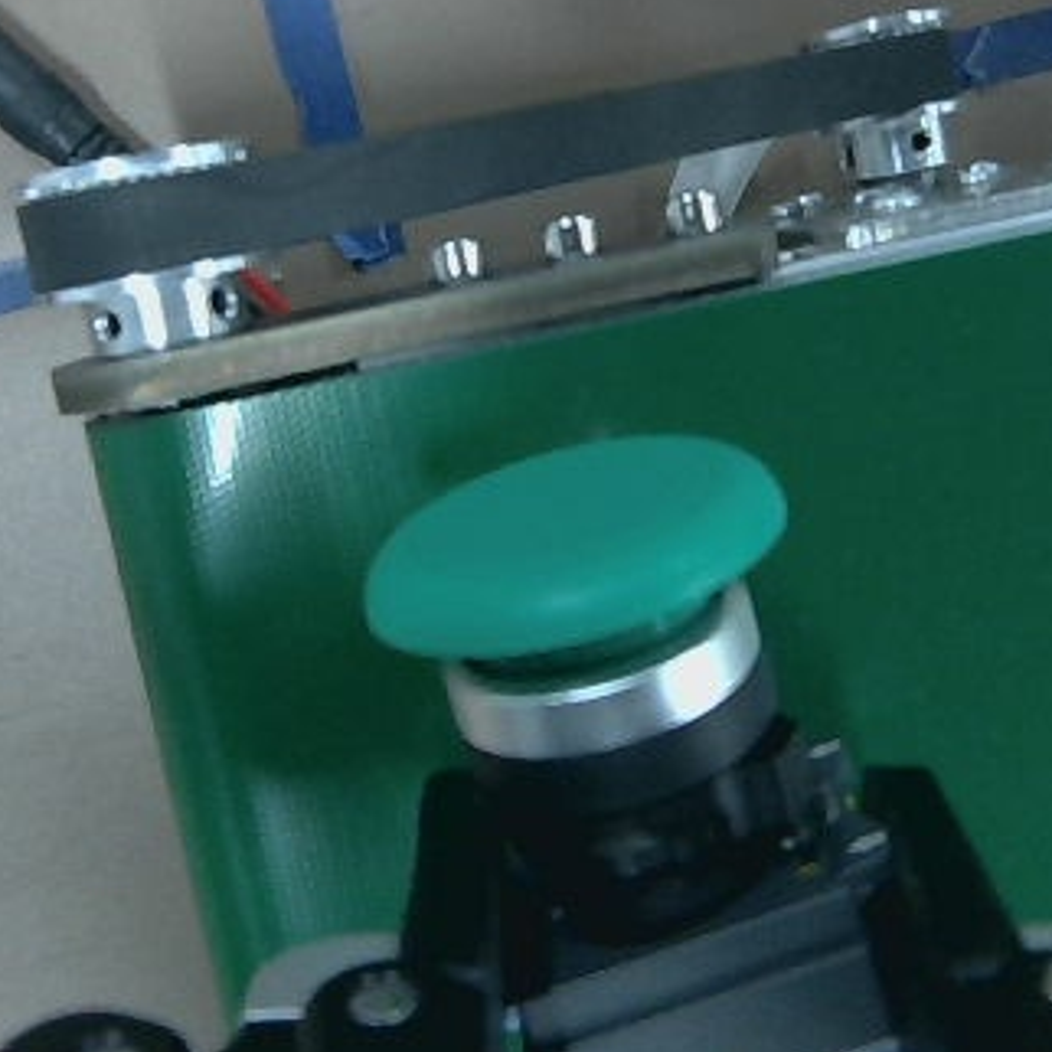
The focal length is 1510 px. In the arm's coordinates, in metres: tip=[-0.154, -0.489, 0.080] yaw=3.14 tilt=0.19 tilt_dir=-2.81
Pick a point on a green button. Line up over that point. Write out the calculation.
Green button: pixel (586, 543)
Going straight down, the gripper lands at: (546, 644)
Gap right in the image ≈ -0.012 m (measured in the arm's xy plane; from this camera angle, the point appears right of the landing spot)
Gap up in the image ≈ 0.038 m
Image right, in the arm's axes = (cos(yaw), sin(yaw)) = (cos(3.14), sin(3.14)) = (-1.000, 0.002)
Image up, in the arm's axes = (-sin(yaw), cos(yaw)) = (-0.002, -1.000)
Move = gap right × image right + gap up × image up = -0.012 × (-1.000, 0.002) + 0.038 × (-0.002, -1.000) = (0.012, -0.038) m
Target = tip + move = (-0.154, -0.489) + (0.012, -0.038) = (-0.142, -0.527) m
Length of the move = √(0.012² + (-0.038)²) = 0.040 m
Lined up before the move (within 0.02 m)? 0.040 ≥ 0.02, so no
